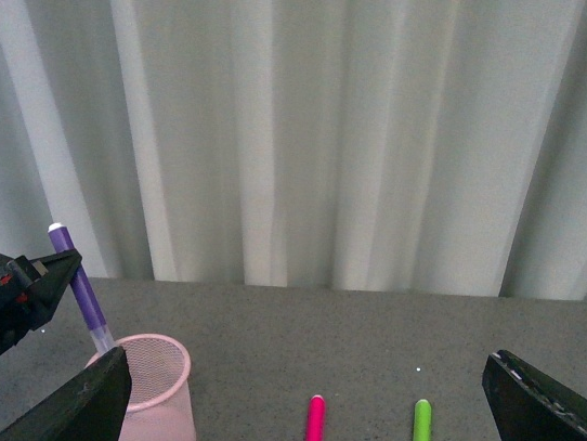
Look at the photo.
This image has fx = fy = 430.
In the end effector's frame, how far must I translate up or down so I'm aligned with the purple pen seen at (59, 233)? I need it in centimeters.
7.6 down

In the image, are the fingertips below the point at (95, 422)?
no

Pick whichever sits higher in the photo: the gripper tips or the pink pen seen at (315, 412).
the gripper tips

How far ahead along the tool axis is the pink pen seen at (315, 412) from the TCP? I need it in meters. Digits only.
0.225

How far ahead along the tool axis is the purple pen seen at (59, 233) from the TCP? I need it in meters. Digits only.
0.225

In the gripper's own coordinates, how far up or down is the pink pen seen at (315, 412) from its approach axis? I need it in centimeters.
27.4 down

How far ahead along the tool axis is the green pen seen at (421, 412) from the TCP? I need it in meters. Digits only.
0.220

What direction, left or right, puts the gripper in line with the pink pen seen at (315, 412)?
right

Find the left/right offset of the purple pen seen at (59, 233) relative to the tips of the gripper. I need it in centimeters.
16.8 to the left

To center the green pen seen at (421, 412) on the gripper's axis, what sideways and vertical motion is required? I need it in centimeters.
14.7 to the right, 26.9 down

